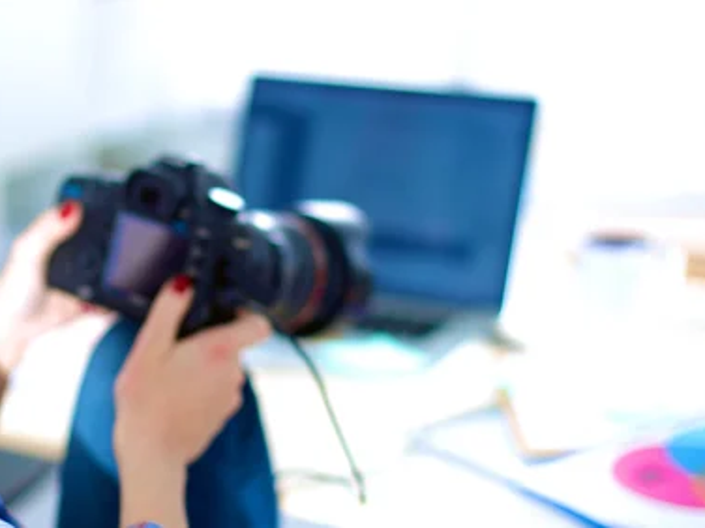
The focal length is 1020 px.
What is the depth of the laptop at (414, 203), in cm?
125.2
